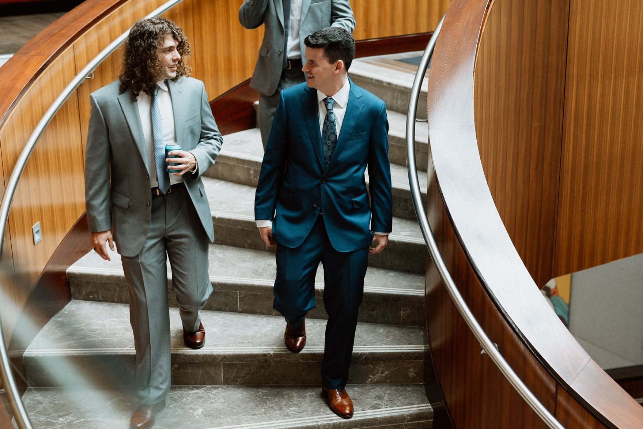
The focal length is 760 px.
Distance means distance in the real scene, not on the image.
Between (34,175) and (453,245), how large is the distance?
1713 mm

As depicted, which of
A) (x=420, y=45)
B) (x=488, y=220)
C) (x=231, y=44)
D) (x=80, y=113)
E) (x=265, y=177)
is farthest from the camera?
(x=420, y=45)

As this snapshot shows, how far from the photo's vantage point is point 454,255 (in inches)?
108

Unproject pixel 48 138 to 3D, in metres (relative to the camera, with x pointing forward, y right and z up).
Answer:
(3.21, -1.16, 0.32)

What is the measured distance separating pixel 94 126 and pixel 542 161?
217 centimetres

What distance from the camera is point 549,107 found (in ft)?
12.3

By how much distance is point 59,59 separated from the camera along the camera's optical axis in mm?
3399

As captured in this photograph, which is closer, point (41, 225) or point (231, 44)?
point (41, 225)

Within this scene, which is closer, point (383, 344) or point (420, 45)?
point (383, 344)

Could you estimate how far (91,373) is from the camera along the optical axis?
3269mm

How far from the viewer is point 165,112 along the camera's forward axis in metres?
2.91

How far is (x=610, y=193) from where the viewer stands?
4047 millimetres

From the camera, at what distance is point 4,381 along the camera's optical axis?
88.1 inches

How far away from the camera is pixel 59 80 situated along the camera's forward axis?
135 inches

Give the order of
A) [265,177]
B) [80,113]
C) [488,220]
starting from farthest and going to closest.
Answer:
[80,113]
[265,177]
[488,220]

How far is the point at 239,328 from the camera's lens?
348 cm

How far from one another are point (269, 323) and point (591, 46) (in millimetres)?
2084

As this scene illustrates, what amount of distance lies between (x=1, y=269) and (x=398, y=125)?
8.17 feet

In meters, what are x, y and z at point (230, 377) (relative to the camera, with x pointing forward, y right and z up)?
(3.31, -0.40, -0.72)

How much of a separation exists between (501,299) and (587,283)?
749 cm

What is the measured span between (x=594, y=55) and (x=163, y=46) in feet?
7.22

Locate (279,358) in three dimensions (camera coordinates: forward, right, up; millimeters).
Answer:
(3280, -182, -622)

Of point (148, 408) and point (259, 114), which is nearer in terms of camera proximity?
point (148, 408)
